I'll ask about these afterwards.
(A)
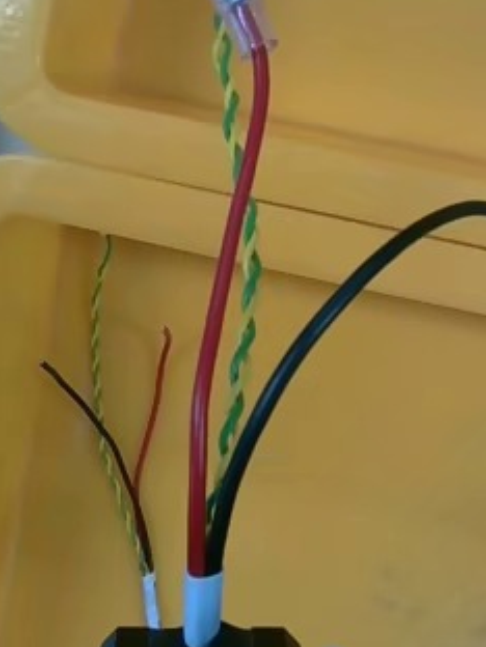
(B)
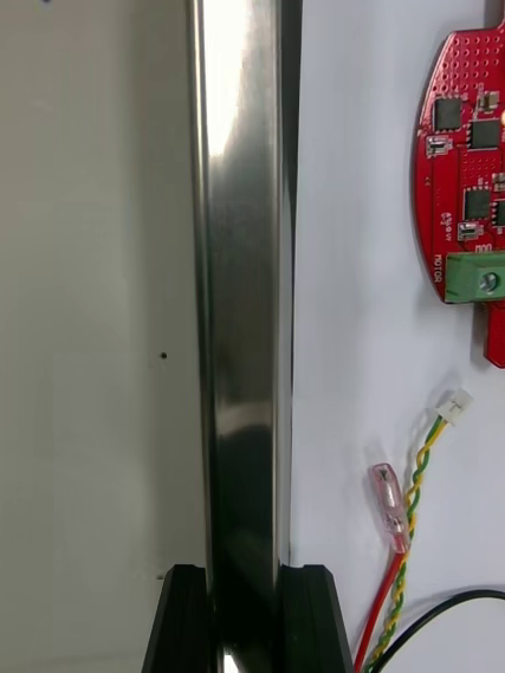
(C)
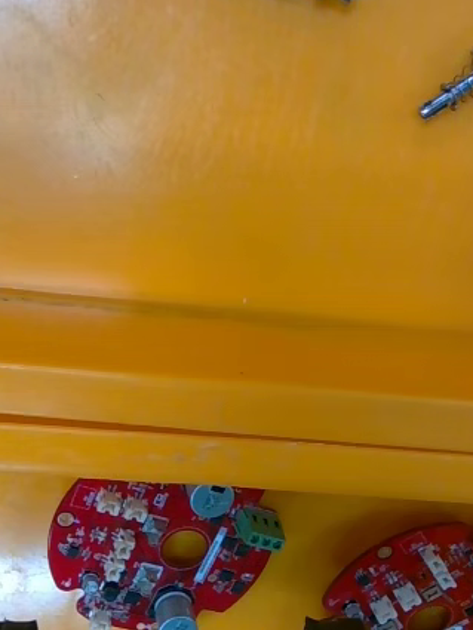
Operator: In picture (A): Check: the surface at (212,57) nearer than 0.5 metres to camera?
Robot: yes
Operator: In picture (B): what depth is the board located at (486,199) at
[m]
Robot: roughly 0.117 metres
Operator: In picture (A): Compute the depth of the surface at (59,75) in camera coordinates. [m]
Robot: roughly 0.195 metres
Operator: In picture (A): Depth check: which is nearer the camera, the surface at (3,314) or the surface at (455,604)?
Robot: the surface at (3,314)
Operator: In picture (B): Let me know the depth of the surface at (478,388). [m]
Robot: roughly 0.128 metres
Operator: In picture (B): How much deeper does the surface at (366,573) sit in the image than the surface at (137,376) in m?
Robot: roughly 0.021 metres
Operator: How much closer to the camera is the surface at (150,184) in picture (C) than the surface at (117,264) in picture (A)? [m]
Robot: 0.061 metres
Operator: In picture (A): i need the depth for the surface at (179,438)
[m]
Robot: roughly 0.275 metres
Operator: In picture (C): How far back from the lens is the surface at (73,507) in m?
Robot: roughly 0.210 metres
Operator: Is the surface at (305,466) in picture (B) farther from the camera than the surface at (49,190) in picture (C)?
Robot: no
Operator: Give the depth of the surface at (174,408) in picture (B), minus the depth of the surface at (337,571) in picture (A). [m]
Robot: -0.165 metres
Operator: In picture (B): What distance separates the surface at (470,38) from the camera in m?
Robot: roughly 0.109 metres
